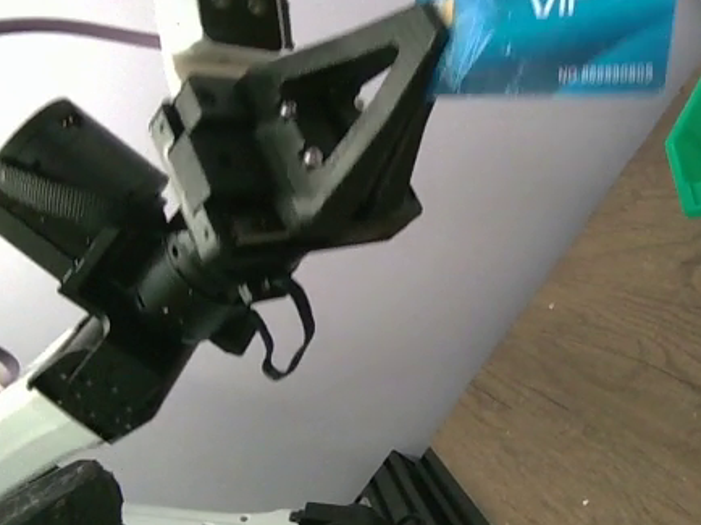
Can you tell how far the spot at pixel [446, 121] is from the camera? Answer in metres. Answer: Its depth is about 0.753m.
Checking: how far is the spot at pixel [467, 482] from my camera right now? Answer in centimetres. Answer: About 59.7cm.
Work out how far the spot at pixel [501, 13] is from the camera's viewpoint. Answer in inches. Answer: Around 7.3in.
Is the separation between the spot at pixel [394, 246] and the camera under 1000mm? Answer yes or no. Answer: yes
